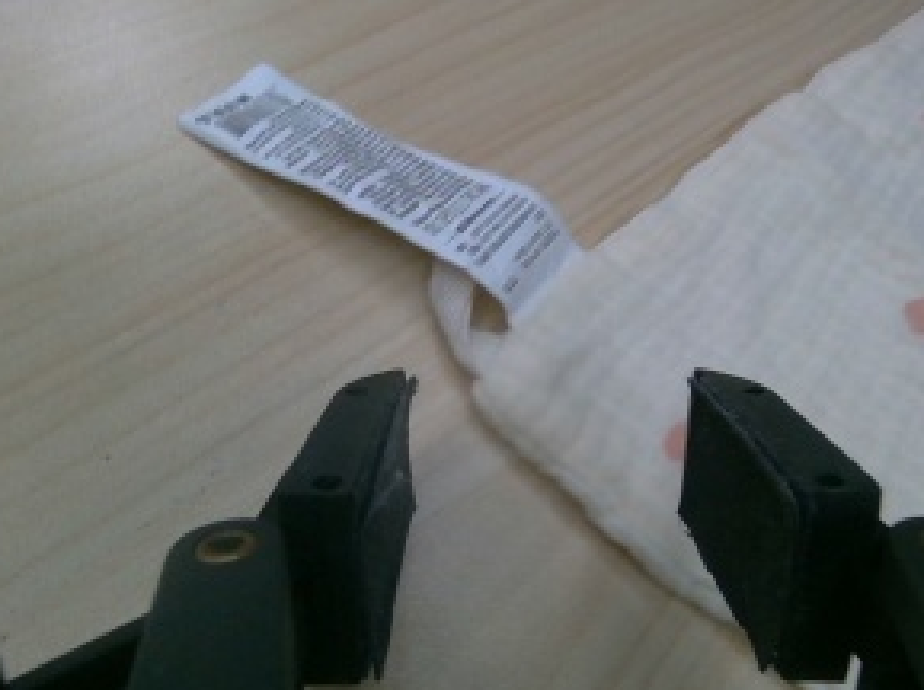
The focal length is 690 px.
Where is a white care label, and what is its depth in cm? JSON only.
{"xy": [471, 215], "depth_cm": 15.4}
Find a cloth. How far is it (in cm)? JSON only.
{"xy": [893, 260], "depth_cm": 17.6}
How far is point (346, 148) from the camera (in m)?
0.158
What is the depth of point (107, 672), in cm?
6.3
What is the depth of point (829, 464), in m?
0.073
